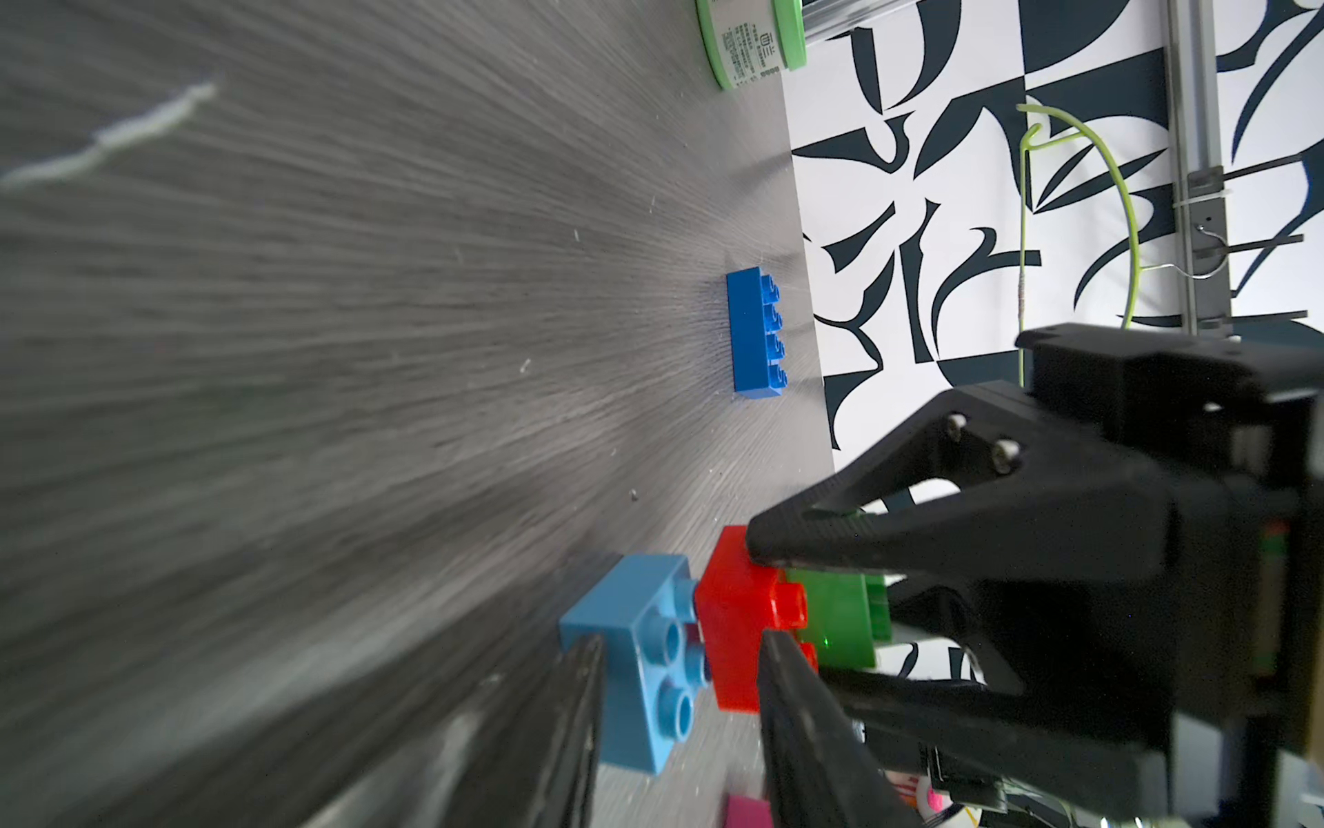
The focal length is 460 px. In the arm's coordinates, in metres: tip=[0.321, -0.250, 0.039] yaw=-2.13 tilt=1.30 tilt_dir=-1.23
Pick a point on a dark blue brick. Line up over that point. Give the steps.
Dark blue brick: pixel (753, 334)
Where the gripper would land: (666, 661)
Gap right in the image ≈ 0.114 m
Gap up in the image ≈ 0.131 m
Image right, in the arm's axes = (cos(yaw), sin(yaw)) = (cos(-2.13), sin(-2.13)) = (-0.531, -0.848)
Image up, in the arm's axes = (-sin(yaw), cos(yaw)) = (0.848, -0.531)
Move = gap right × image right + gap up × image up = 0.114 × (-0.531, -0.848) + 0.131 × (0.848, -0.531) = (0.051, -0.166) m
New position = tip + move = (0.321, -0.250) + (0.051, -0.166) = (0.372, -0.416) m
Length of the move = √(0.051² + (-0.166)²) = 0.174 m
Lined up before moving (within 0.02 m)? 0.174 ≥ 0.02, so no
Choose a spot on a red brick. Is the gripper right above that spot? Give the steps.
Red brick: pixel (738, 616)
Where the gripper would land: (666, 661)
Gap right in the image ≈ 0.009 m
Gap up in the image ≈ 0.008 m
Image right, in the arm's axes = (cos(yaw), sin(yaw)) = (cos(-2.13), sin(-2.13)) = (-0.531, -0.848)
Image up, in the arm's axes = (-sin(yaw), cos(yaw)) = (0.848, -0.531)
Move = gap right × image right + gap up × image up = 0.009 × (-0.531, -0.848) + 0.008 × (0.848, -0.531) = (0.002, -0.012) m
New position = tip + move = (0.321, -0.250) + (0.002, -0.012) = (0.323, -0.262) m
Length of the move = √(0.002² + (-0.012)²) = 0.012 m
Lined up (within 0.02 m)? 0.012 < 0.02, so yes
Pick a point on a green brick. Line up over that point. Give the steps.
Green brick: pixel (838, 623)
Where the gripper would land: (666, 661)
Gap right in the image ≈ 0.027 m
Gap up in the image ≈ 0.006 m
Image right, in the arm's axes = (cos(yaw), sin(yaw)) = (cos(-2.13), sin(-2.13)) = (-0.531, -0.848)
Image up, in the arm's axes = (-sin(yaw), cos(yaw)) = (0.848, -0.531)
Move = gap right × image right + gap up × image up = 0.027 × (-0.531, -0.848) + 0.006 × (0.848, -0.531) = (-0.009, -0.026) m
New position = tip + move = (0.321, -0.250) + (-0.009, -0.026) = (0.312, -0.276) m
Length of the move = √((-0.009)² + (-0.026)²) = 0.028 m
Lined up before moving (within 0.02 m)? 0.028 ≥ 0.02, so no
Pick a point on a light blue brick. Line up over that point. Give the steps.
Light blue brick: pixel (636, 644)
Where the gripper would land: (666, 661)
Gap right in the image ≈ -0.007 m
Gap up in the image ≈ 0.004 m
Image right, in the arm's axes = (cos(yaw), sin(yaw)) = (cos(-2.13), sin(-2.13)) = (-0.531, -0.848)
Image up, in the arm's axes = (-sin(yaw), cos(yaw)) = (0.848, -0.531)
Move = gap right × image right + gap up × image up = -0.007 × (-0.531, -0.848) + 0.004 × (0.848, -0.531) = (0.007, 0.004) m
New position = tip + move = (0.321, -0.250) + (0.007, 0.004) = (0.328, -0.246) m
Length of the move = √(0.007² + 0.004²) = 0.008 m
Lined up before moving (within 0.02 m)? 0.008 < 0.02, so yes
